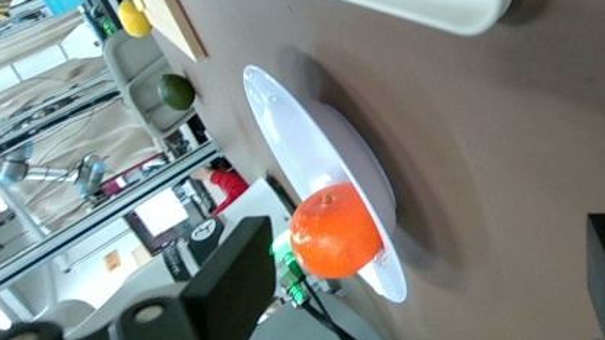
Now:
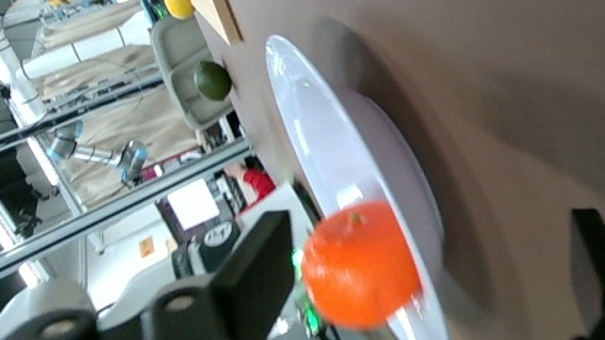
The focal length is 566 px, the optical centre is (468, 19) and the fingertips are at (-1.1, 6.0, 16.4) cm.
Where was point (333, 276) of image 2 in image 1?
[315, 241]
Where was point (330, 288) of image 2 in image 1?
[313, 250]
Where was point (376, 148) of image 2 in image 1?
[339, 144]
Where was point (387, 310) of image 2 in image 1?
[357, 260]
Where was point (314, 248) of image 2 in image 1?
[298, 223]
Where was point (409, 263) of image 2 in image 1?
[372, 226]
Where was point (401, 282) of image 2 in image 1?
[367, 240]
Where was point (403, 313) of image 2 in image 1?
[369, 262]
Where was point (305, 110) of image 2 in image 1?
[279, 120]
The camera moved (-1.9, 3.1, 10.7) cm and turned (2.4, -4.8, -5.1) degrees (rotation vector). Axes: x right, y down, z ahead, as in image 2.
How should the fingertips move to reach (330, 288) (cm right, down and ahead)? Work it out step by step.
Match in image 1: (313, 250)
Lens distortion: small
With the camera's turn undone = (313, 250) rotated by (-2.4, 4.8, 5.1) degrees = (340, 260)
Disparity in y = 260 - 288 = -28 px
Pixels from centre = 260 - 19 = 241 px
Depth = (focal length × move down - pixels from centre × move ahead) / disparity = (566 × 3.1 - 241 × 10.7) / (-28) = (1754.6 - 2578.7) / (-28) = -824.1 / (-28) = 29.4 cm
Right of the camera ≈ -7.3 cm
Down from the camera ≈ 14.1 cm
From the fingertips = (right, down, depth) - fingertips = (-7.3, 14.1, 29.4) - (-1.1, 6.0, 16.4) = (-6.2, 8.1, 13.0) cm
Between the fingers? no
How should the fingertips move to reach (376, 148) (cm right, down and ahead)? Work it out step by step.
Match in image 1: (339, 144)
Lens distortion: small
With the camera's turn undone = (339, 144) rotated by (-2.4, 4.8, 5.1) degrees = (375, 157)
Disparity in y = 157 - 148 = 9 px, too small to triangulate
Estimated depth ≈ 28.6 cm
Right of the camera = (x - centre x) × depth / focal length = (376 - 468) × 28.6 / 566 = -4.6 cm
Down from the camera = (y - centre y) × depth / focal length = (148 - 19) × 28.6 / 566 = 6.5 cm
From the fingertips = (right, down, depth) - fingertips = (-4.6, 6.5, 28.6) - (-1.1, 6.0, 16.4) = (-3.5, 0.5, 12.2) cm
Between the fingers? no
